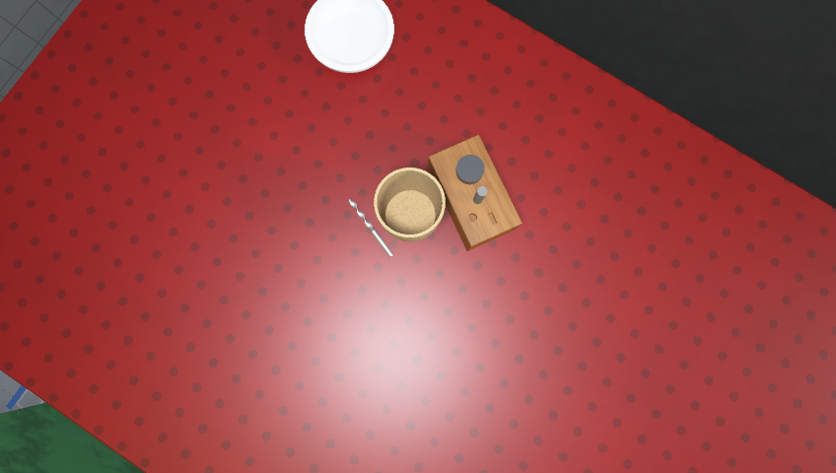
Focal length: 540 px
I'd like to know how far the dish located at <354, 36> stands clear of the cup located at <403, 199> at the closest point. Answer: 10.8cm
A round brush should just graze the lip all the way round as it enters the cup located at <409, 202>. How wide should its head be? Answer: 5.0cm
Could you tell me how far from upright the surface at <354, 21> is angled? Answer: 90 degrees
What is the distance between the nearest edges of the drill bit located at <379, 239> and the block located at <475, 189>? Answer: 5.8cm
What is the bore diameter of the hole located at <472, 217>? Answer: 0.7cm
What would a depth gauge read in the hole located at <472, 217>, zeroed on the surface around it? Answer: 0.6cm
